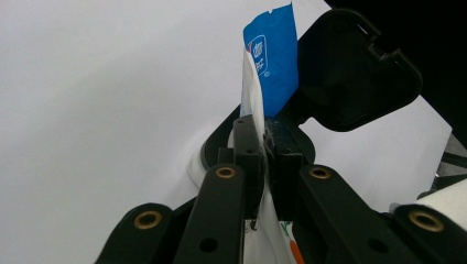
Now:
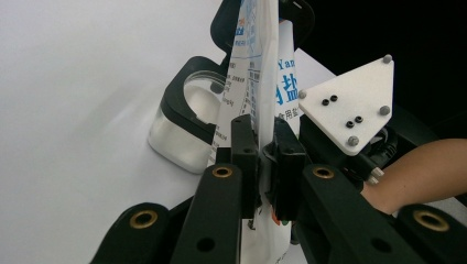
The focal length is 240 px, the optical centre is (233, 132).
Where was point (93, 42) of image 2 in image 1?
[157, 48]
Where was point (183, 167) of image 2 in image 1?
hidden
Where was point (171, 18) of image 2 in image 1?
[243, 21]
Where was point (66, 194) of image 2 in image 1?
[101, 211]
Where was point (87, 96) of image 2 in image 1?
[140, 109]
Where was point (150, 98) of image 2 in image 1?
[201, 117]
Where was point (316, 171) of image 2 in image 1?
on the gripper
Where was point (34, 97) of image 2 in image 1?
[93, 105]
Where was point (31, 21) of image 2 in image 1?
[105, 23]
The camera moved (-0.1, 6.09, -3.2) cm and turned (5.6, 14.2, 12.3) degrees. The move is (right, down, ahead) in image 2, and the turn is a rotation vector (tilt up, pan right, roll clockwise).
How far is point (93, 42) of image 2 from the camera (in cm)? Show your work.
Match in image 1: (157, 48)
Lens distortion: small
With the camera's turn undone = (157, 48) rotated by (-5.6, -14.2, -12.3) degrees = (72, 91)
Parallax in y = 91 - 42 = 49 px
Pixels from centre = 91 - 132 = -41 px
Depth = (focal length × move down - pixels from centre × move ahead) / parallax = (240 × 6.09 - (-41) × (-3.2)) / 49 = (1461.6 - 131.2) / 49 = 1330.4 / 49 = 27.2 cm
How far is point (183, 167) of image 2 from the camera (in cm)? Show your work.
Match in image 1: hidden, so can't triangulate
Depth ≈ 24.2 cm
